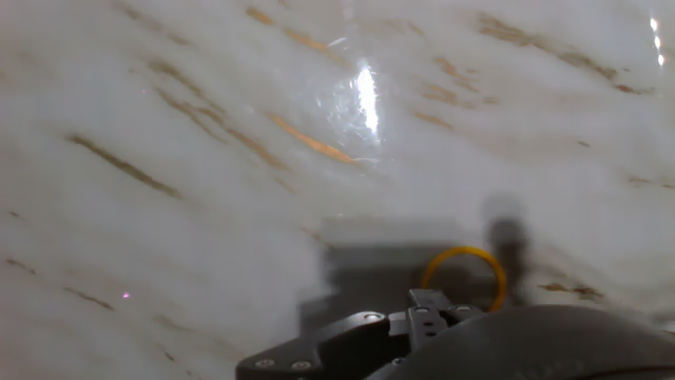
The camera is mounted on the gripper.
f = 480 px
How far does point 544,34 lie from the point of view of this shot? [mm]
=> 330
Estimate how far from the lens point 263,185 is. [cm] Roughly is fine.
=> 33
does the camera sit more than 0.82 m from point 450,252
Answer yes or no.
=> No
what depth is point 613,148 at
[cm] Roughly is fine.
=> 33
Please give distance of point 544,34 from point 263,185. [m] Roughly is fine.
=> 0.22
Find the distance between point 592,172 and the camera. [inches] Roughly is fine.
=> 13
